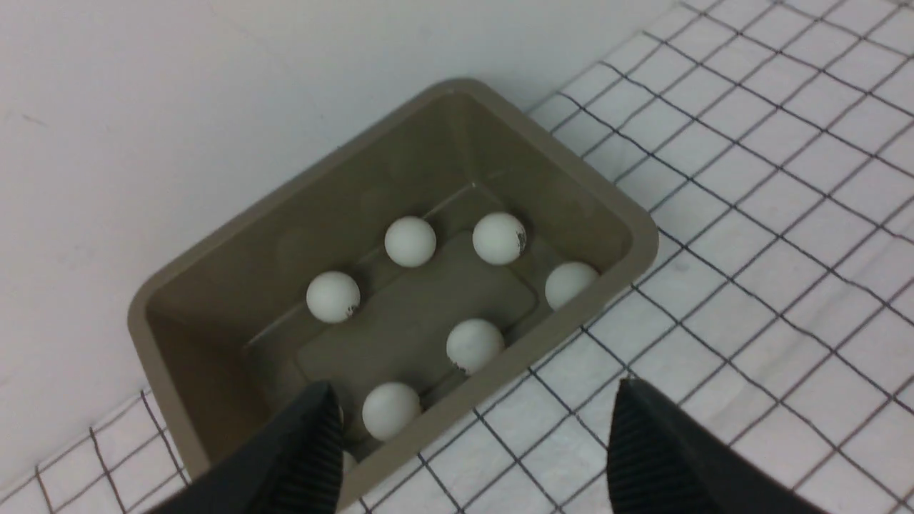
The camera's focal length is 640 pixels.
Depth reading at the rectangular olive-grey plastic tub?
15.4 inches
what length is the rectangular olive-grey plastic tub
11.5 inches
